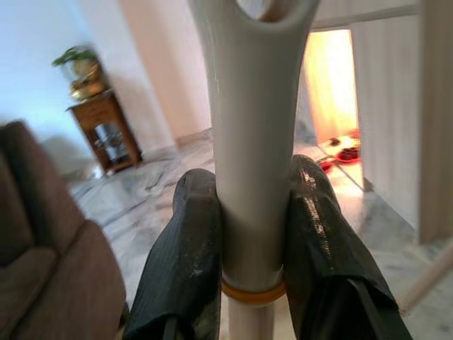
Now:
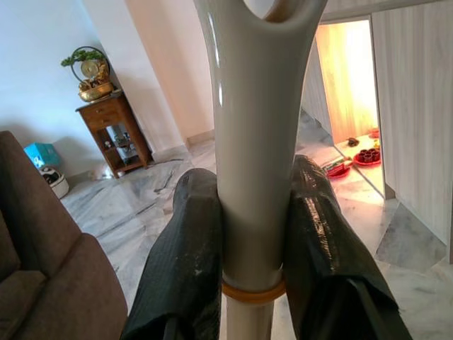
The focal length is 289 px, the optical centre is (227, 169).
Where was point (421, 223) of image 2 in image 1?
[394, 211]
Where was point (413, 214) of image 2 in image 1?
[388, 205]
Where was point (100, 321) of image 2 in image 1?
[104, 299]
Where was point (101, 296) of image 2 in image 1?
[105, 276]
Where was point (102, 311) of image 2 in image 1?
[106, 290]
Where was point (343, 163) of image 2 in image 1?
[326, 160]
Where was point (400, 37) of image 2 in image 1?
[375, 46]
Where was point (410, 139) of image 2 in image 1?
[385, 135]
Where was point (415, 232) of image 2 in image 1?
[389, 219]
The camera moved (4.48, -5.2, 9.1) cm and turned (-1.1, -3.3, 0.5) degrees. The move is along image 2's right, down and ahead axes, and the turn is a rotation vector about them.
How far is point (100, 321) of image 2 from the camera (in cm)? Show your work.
In image 1: (104, 299)
Lens distortion: small
Corrected for the turn = (104, 299) rotated by (1.1, 3.3, -0.5) degrees = (125, 291)
Disparity in y = 291 - 321 = -30 px
Pixels from centre = 291 - 169 = 122 px
Depth = (focal length * move down - pixels from centre * move ahead) / disparity = (289 * (-5.2) - 122 * 9.1) / (-30) = (-1502.8 - 1110.2) / (-30) = -2613 / (-30) = 87.1 cm
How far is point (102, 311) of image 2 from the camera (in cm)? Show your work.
In image 1: (106, 290)
Lens distortion: small
Corrected for the turn = (106, 290) rotated by (1.1, 3.3, -0.5) degrees = (127, 282)
Disparity in y = 282 - 311 = -29 px
Pixels from centre = 282 - 169 = 113 px
Depth = (focal length * move down - pixels from centre * move ahead) / disparity = (289 * (-5.2) - 113 * 9.1) / (-29) = (-1502.8 - 1028.3) / (-29) = -2531.1 / (-29) = 87.3 cm
